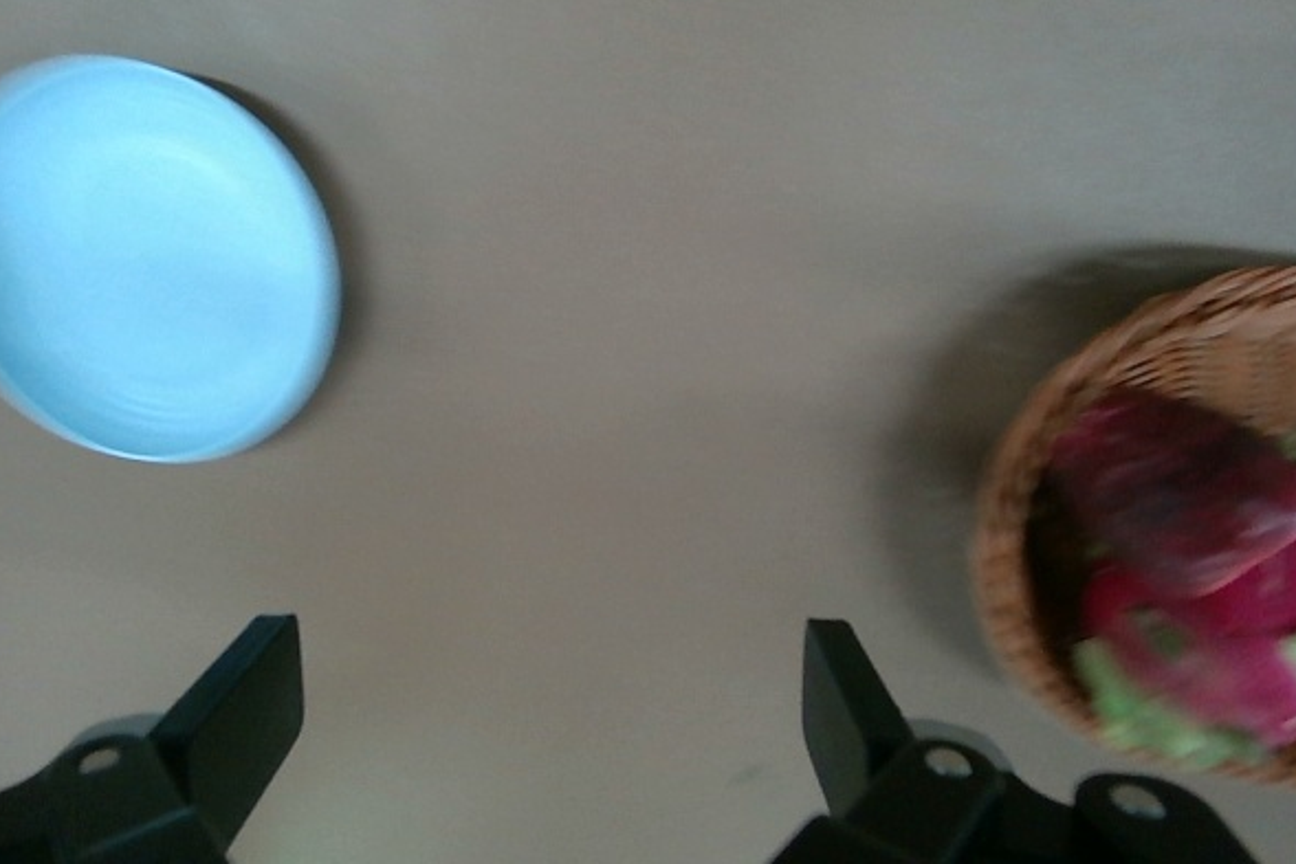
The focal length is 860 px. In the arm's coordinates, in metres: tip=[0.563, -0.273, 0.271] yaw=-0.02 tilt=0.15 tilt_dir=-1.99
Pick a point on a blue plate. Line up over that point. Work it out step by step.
Blue plate: pixel (130, 249)
Where the gripper would land: (616, 348)
Error right in the picture ≈ -0.245 m
Error up in the picture ≈ 0.054 m
Picture right, in the arm's axes = (cos(yaw), sin(yaw)) = (cos(-0.02), sin(-0.02)) = (1.000, -0.020)
Picture up, in the arm's axes = (-sin(yaw), cos(yaw)) = (0.020, 1.000)
Move = error right × picture right + error up × picture up = -0.245 × (1.000, -0.020) + 0.054 × (0.020, 1.000) = (-0.244, 0.059) m
New position = tip + move = (0.563, -0.273) + (-0.244, 0.059) = (0.319, -0.214) m
Distance to move = √((-0.244)² + 0.059²) = 0.251 m
Lined up already (within 0.02 m)? 0.251 ≥ 0.02, so no
